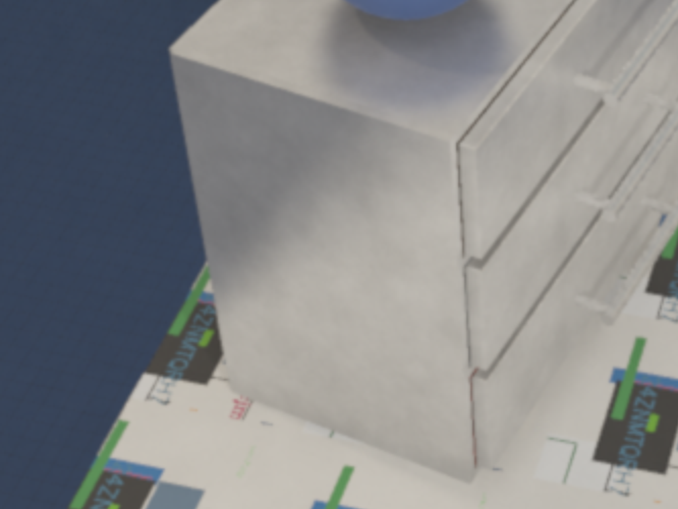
If I'm looking through this camera, how far away is the surface at (455,391)?
a. 3.42 metres b. 1.29 metres c. 2.10 metres

b

Work out how far the surface at (235,129) is from the surface at (607,229).
a. 0.20 metres b. 0.33 metres

b

camera to the surface at (607,229) distance pls
a. 1.41 metres b. 2.53 metres

a

Please estimate how far the surface at (363,23) lies from the surface at (634,155).
a. 0.53 metres b. 0.29 metres c. 0.97 metres d. 0.16 metres

b

Let me know the depth of the surface at (235,129).
a. 1.24 metres b. 1.84 metres

a

Does the gap between the lens and the surface at (363,23) exceed 0.6 metres?
a. No b. Yes

b

Give me the range from the camera to the surface at (176,267).
a. 5.31 metres b. 2.51 metres

b

